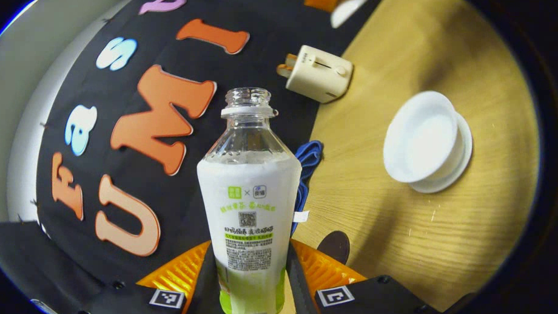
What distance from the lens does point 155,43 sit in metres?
0.54

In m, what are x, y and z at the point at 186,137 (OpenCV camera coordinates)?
(-0.270, -0.066, 0.521)

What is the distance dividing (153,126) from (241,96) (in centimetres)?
54.4

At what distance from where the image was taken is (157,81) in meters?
0.52

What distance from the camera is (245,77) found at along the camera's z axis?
59.4 centimetres

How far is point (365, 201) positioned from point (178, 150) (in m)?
0.50

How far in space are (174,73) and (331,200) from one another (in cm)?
64.0

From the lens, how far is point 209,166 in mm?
88

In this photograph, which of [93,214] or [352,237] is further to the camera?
[93,214]

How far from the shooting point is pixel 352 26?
1.716ft

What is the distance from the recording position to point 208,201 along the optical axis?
0.09 metres

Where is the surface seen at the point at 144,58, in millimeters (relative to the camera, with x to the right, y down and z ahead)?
(-503, -448, 523)

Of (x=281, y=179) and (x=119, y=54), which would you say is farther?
(x=119, y=54)

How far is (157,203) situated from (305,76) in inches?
23.05

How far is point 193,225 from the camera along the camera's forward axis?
1.638ft

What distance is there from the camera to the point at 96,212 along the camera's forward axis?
44.4 cm

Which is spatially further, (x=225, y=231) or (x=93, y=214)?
(x=93, y=214)
